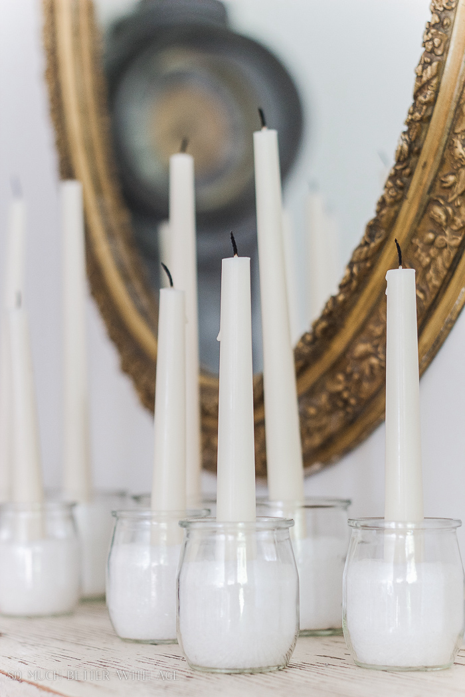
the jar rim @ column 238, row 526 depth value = 68 cm
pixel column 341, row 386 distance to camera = 87 cm
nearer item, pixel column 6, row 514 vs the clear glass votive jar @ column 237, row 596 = the clear glass votive jar @ column 237, row 596
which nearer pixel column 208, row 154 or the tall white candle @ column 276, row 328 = the tall white candle @ column 276, row 328
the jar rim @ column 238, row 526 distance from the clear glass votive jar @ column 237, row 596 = 4 cm
